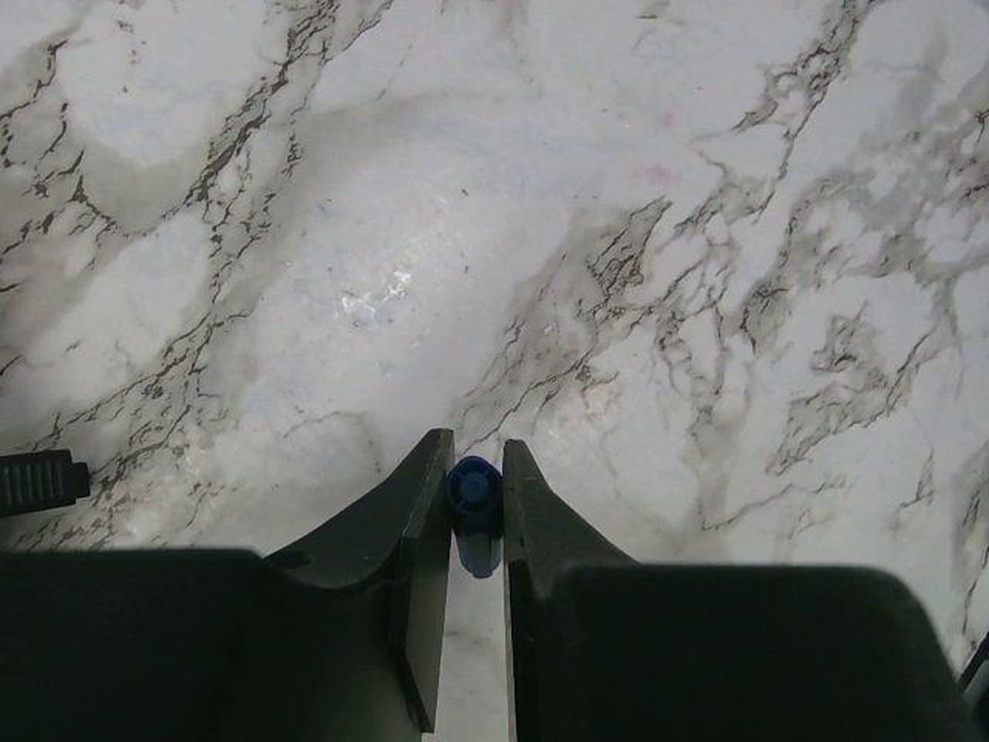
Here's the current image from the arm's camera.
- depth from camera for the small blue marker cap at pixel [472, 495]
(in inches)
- Around 5.0 inches.
